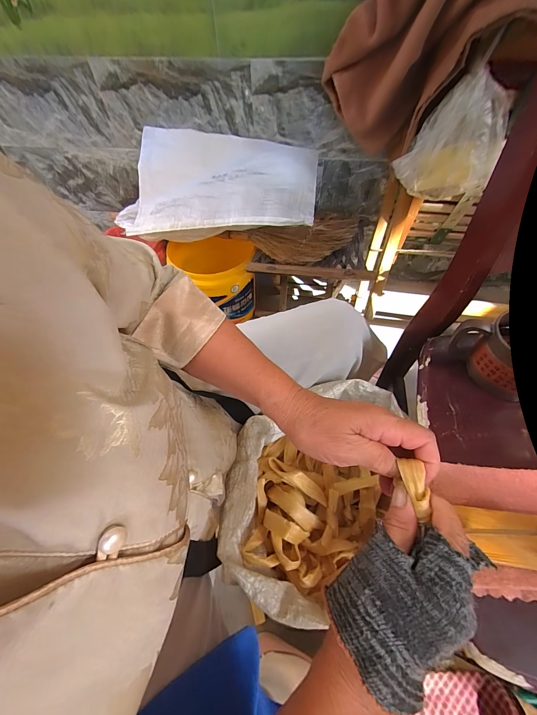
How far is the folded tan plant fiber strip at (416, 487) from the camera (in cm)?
22.3
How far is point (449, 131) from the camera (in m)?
0.495
